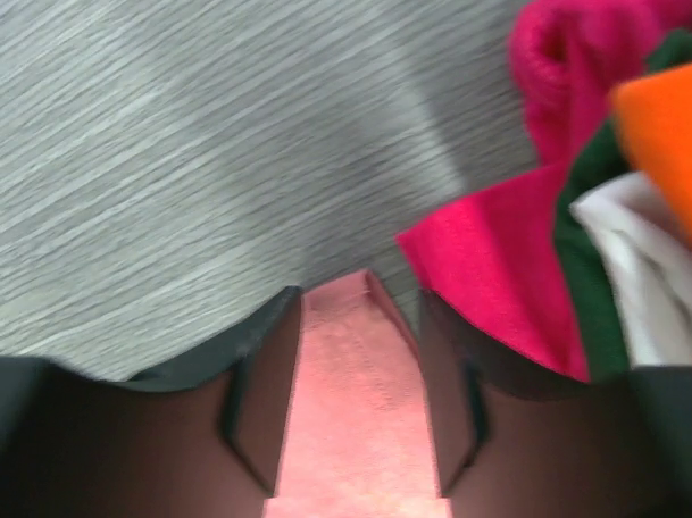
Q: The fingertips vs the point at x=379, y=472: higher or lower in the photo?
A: higher
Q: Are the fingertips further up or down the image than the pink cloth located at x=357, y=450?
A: up
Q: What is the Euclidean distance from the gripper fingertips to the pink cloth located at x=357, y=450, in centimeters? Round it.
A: around 6cm
